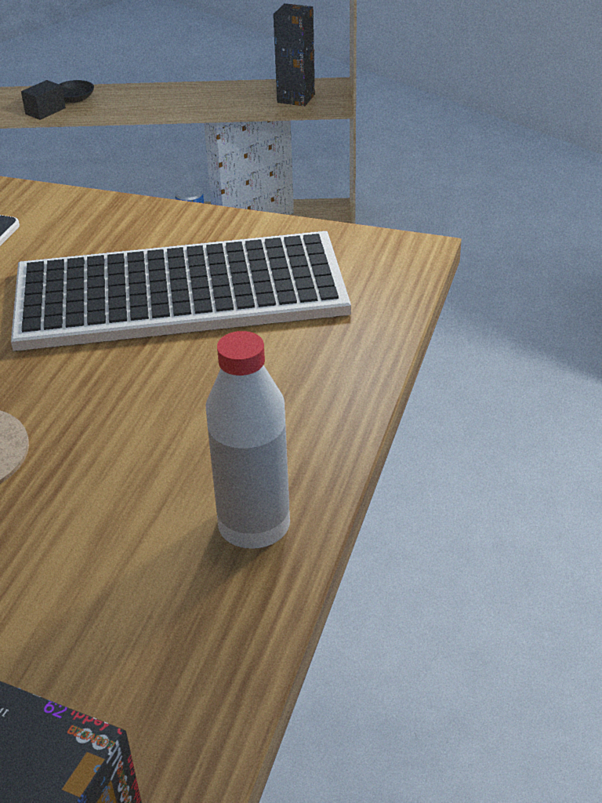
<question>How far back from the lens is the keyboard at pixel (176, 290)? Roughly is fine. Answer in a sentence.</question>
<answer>From where the picture was taken, the keyboard at pixel (176, 290) is about 40 inches away.</answer>
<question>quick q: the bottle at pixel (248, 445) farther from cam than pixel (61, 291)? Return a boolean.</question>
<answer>False</answer>
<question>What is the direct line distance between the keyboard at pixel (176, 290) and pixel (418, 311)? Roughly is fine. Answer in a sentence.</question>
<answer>The distance of the keyboard at pixel (176, 290) from pixel (418, 311) is about 9 inches.</answer>
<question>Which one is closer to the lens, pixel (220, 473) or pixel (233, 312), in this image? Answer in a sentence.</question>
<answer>Looking at pixel (220, 473) and pixel (233, 312), the camera sits closer to pixel (220, 473).</answer>
